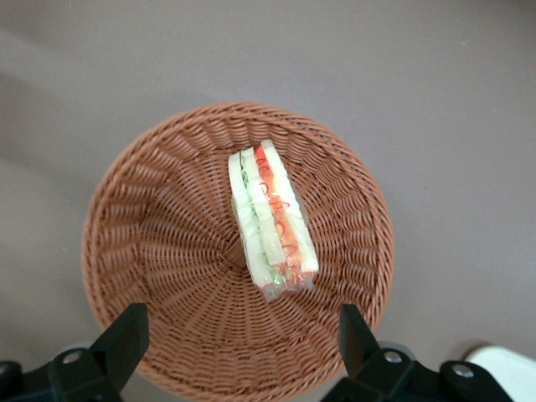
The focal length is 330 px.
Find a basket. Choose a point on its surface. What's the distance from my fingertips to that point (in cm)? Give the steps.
Where the fingertips would meet: at (246, 309), depth ≈ 16.3 cm
Basket: at (162, 244), depth ≈ 34.3 cm
Forward = object depth − fingertip depth = 34.3 − 16.3 = 18.0 cm
Right of the fingertips ≈ -10.1 cm
Down from the fingertips ≈ -1.1 cm
Straight-line distance = √(forward² + right² + down²) = √(18.0² + (-10.1)² + (-1.1)²) = 20.7 cm
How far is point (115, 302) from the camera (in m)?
0.318
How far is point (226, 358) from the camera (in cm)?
34.6
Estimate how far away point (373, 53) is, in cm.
34.4
